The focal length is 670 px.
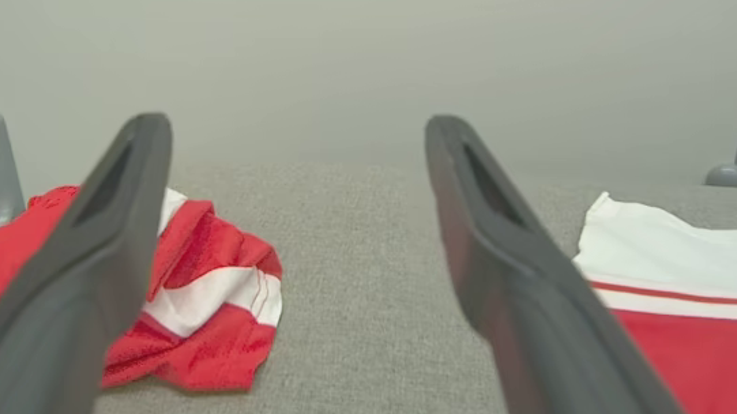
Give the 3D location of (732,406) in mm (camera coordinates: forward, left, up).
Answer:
(307, -153, -83)

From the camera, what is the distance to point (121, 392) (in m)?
0.33

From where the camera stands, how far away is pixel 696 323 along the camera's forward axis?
0.35 metres

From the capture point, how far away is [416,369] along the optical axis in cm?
33.8

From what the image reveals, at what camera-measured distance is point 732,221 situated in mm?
462

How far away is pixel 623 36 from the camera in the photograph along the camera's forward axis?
72.3 centimetres

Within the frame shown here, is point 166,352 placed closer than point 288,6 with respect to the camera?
Yes

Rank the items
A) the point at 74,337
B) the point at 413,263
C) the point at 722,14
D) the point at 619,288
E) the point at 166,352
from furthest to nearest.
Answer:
the point at 722,14, the point at 413,263, the point at 619,288, the point at 166,352, the point at 74,337

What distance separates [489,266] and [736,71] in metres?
0.76

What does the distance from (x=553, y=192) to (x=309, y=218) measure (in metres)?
0.18

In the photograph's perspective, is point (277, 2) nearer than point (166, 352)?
No

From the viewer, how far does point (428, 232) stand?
1.454ft

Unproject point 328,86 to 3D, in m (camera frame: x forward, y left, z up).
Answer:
(0.809, 0.047, 0.148)

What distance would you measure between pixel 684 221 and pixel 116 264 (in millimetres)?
448

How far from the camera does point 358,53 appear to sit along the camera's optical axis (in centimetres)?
78.0

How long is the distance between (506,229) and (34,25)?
909 mm

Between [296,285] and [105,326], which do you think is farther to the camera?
[296,285]

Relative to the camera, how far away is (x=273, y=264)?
39.9 cm

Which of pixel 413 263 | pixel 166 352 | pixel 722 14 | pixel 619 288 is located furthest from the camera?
pixel 722 14

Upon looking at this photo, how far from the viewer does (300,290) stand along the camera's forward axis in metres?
0.39

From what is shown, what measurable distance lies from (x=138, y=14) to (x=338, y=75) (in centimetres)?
26.7

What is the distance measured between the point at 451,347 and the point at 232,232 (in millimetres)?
130

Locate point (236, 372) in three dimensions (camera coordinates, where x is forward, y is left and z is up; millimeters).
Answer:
(326, 62, -77)
